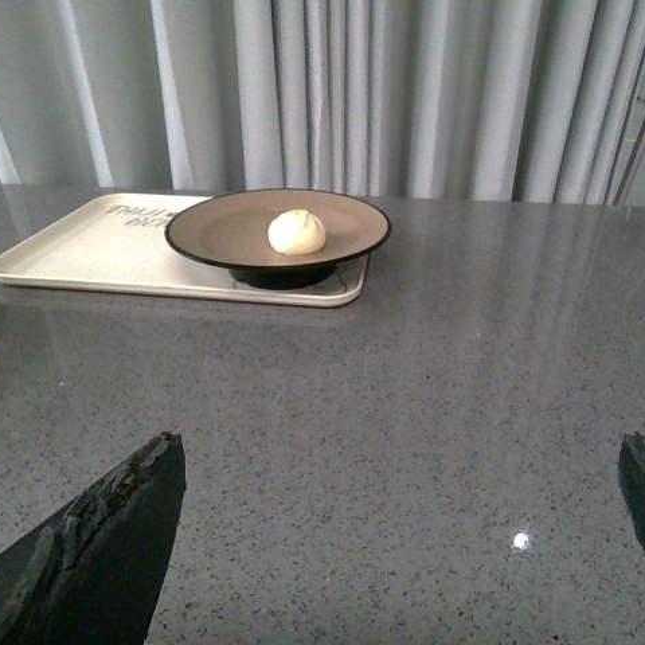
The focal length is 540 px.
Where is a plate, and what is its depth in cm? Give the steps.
Location: (222, 231)
Edges: (167, 239), (384, 239)
Size in pixels = 384 − 167 = 217 px
Actual size ≈ 20.9 cm
Distance = focal length × actual size / size in pixels = 540 × 20.9 / 217 = 52.0 cm
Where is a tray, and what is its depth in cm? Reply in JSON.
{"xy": [109, 245], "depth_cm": 60.2}
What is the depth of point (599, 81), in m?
0.69
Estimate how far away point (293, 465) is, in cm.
31.9
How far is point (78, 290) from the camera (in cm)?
50.8
